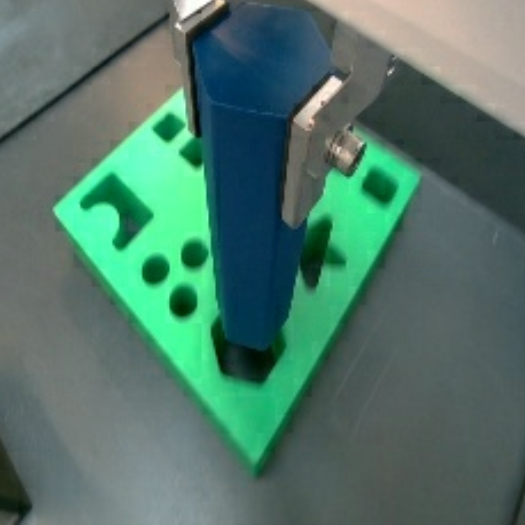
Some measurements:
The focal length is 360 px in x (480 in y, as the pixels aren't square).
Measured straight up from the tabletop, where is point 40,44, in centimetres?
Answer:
About 3.7 cm
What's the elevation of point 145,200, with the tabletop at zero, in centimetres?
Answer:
About 4.7 cm
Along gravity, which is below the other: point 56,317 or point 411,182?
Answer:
Point 56,317
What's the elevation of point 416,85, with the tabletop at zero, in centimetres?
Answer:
About 5.7 cm
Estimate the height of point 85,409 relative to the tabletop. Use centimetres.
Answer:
About 0.0 cm
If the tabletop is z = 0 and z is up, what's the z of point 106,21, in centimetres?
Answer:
About 2.5 cm
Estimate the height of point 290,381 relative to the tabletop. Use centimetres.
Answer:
About 4.7 cm
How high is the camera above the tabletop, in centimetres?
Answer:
About 28.7 cm
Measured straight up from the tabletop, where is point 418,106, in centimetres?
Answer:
About 4.3 cm
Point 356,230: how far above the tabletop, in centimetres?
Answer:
About 4.8 cm
